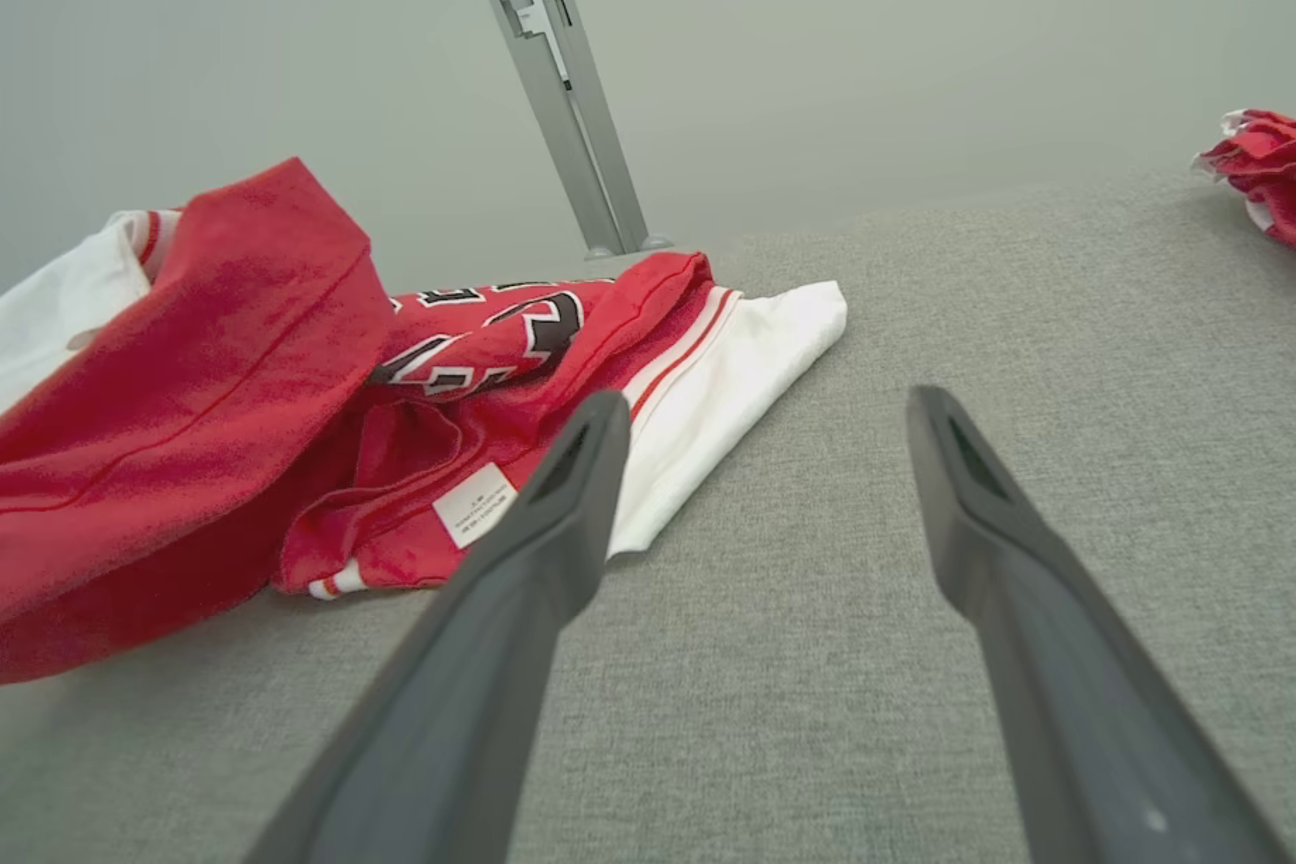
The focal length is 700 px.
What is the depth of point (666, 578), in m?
0.215
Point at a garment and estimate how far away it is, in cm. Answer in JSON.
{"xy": [243, 443], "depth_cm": 20.4}
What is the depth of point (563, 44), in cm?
67.6
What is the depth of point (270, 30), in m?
0.673
